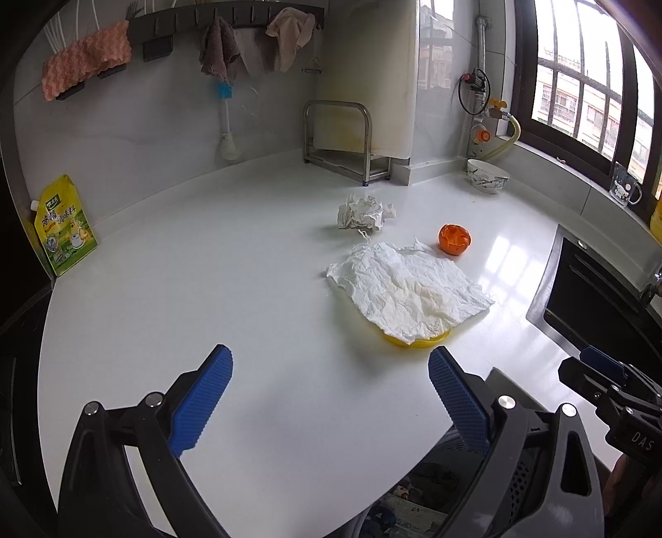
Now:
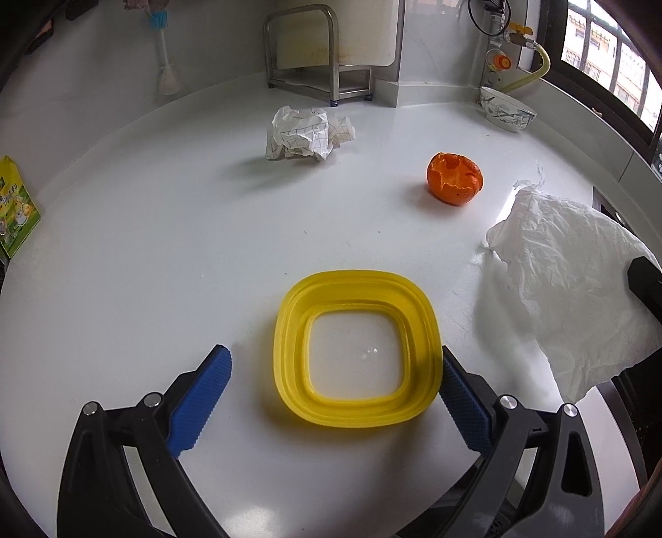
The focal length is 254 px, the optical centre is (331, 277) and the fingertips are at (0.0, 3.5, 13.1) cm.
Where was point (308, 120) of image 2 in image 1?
[374, 207]
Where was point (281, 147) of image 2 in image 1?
[351, 221]
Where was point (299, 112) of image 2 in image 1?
[366, 200]
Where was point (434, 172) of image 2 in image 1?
[443, 237]
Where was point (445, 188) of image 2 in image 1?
[450, 246]
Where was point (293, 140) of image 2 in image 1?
[364, 219]
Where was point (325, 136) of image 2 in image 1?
[381, 216]
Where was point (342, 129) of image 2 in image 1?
[388, 211]
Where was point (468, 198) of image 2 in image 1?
[463, 250]
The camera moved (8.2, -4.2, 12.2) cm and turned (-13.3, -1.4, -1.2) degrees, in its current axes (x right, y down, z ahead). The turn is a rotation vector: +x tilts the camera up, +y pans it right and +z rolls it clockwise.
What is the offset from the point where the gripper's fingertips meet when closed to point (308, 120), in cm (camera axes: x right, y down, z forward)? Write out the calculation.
Same point in image 1: (374, 207)
Lens distortion: too large to triangulate
Depth ≈ 16.7 cm
Right of the camera ≈ -1.7 cm
Down from the camera ≈ -12.0 cm
Offset = (right, down, depth) - fingertips = (-1.7, -12.0, 16.7) - (0.0, 3.5, 13.1) = (-1.7, -15.5, 3.6) cm
Would the fingertips close on that exact spot? no
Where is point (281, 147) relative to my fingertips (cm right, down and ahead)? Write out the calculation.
Same point in image 1: (351, 221)
Lens distortion: too large to triangulate
Depth ≈ 20.2 cm
Right of the camera ≈ -4.4 cm
Down from the camera ≈ -11.6 cm
Offset = (right, down, depth) - fingertips = (-4.4, -11.6, 20.2) - (0.0, 3.5, 13.1) = (-4.4, -15.1, 7.1) cm
Would the fingertips close on that exact spot? no
